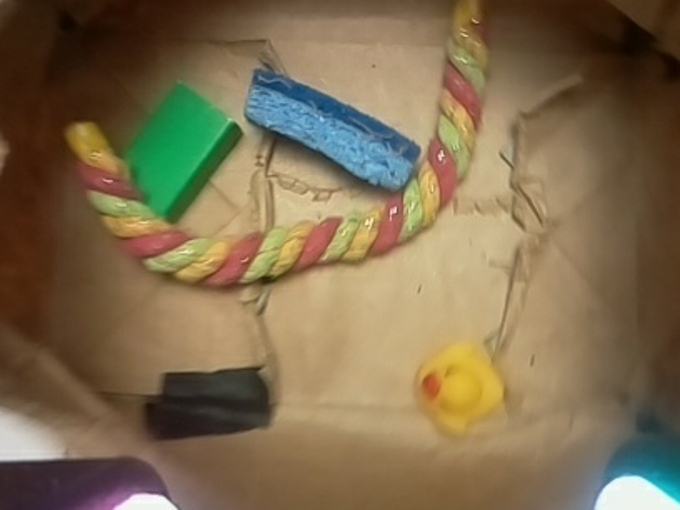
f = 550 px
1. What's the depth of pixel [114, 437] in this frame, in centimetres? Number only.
16.4
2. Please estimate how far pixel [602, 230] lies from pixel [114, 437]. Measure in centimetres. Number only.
19.8
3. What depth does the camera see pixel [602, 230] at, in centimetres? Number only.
22.3
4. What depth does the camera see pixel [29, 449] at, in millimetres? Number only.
230
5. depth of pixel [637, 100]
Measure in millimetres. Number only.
222
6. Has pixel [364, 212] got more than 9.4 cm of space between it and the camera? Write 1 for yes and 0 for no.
1
